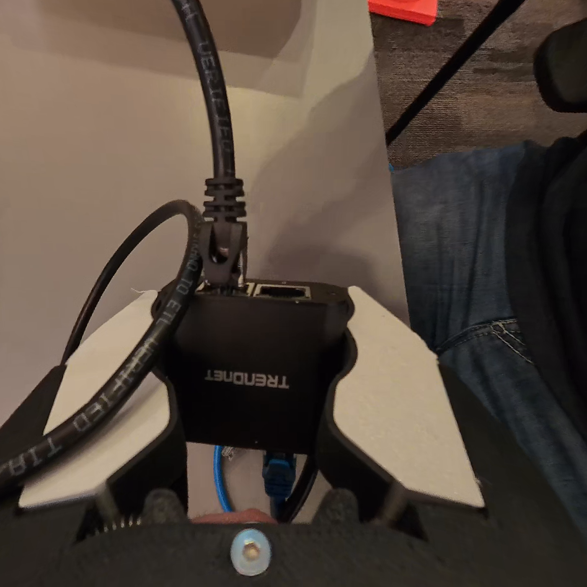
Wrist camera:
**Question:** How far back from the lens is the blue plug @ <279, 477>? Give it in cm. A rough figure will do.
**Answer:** 11 centimetres

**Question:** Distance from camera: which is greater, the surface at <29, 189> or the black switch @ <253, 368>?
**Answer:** the surface at <29, 189>

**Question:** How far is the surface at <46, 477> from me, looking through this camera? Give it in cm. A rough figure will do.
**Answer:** 6 centimetres

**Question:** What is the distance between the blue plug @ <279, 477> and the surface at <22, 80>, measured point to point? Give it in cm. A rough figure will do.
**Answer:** 37 centimetres

